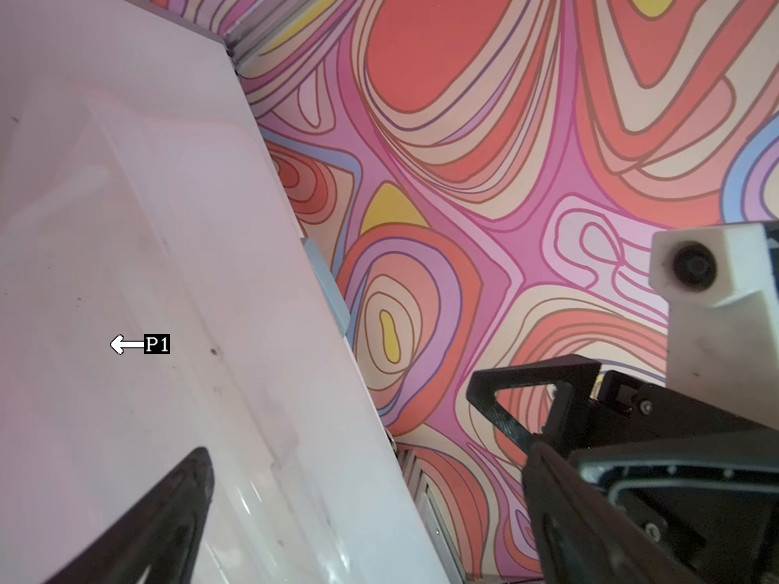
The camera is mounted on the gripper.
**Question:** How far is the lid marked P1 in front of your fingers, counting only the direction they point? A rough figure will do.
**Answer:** 0.16 m

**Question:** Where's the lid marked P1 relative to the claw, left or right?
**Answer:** left

